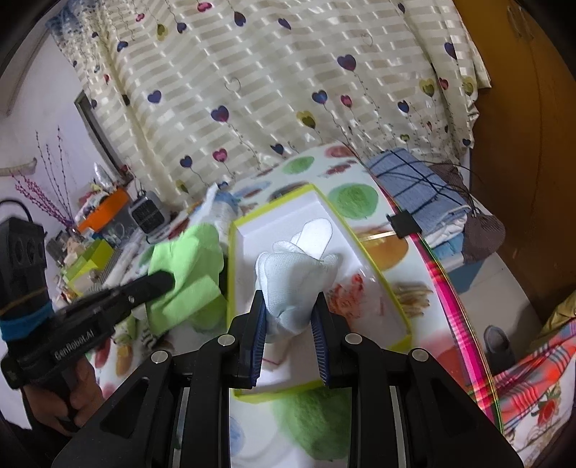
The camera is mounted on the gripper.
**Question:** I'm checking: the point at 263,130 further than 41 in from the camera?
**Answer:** no

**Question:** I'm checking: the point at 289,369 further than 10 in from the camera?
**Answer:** no

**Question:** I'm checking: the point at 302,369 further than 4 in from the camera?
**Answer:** yes

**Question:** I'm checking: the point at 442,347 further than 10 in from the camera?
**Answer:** no

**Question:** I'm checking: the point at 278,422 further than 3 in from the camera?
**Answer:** yes

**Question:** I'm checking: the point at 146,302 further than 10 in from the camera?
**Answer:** no

